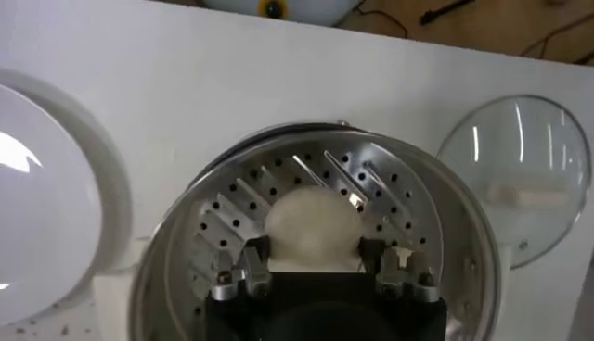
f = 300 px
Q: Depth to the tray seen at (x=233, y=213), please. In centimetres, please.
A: 28.6
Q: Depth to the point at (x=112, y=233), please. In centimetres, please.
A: 41.2
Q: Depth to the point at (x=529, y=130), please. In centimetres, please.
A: 47.3
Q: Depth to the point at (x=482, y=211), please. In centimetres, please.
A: 24.0
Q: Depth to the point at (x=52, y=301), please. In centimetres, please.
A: 39.1
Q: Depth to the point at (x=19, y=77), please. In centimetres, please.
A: 36.1
